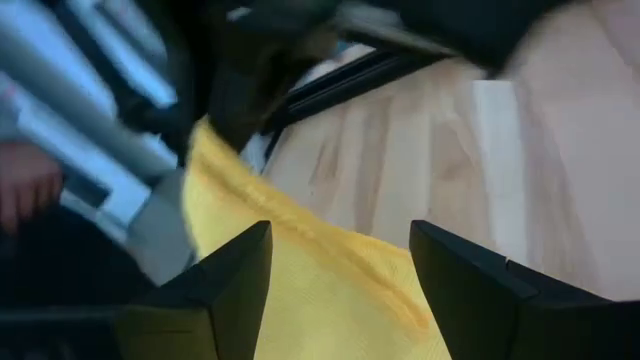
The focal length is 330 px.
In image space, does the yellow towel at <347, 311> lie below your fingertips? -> Yes.
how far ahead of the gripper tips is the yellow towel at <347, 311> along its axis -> 19 mm ahead.
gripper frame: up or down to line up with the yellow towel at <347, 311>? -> It's down in the gripper's frame.
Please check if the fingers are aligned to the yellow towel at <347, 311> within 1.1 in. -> No.
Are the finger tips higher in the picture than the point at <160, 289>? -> Yes.
